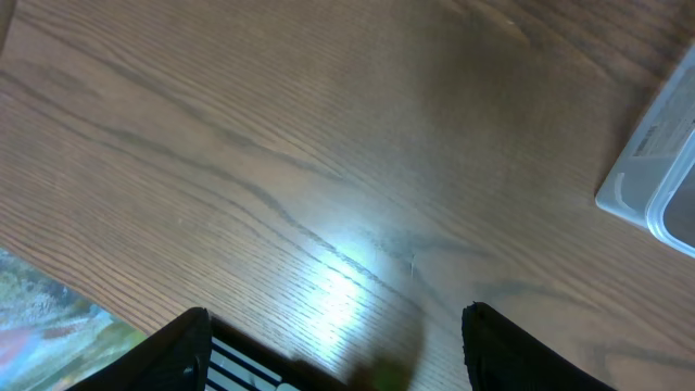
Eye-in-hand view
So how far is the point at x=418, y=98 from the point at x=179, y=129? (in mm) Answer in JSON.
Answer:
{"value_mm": 246}
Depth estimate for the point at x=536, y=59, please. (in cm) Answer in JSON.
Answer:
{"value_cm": 30.6}
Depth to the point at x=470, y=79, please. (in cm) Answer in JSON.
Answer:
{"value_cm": 31.6}
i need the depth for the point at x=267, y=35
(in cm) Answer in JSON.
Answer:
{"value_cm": 34.3}
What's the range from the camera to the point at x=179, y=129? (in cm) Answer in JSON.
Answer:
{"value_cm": 36.7}
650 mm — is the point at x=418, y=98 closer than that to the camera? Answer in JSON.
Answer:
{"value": true}
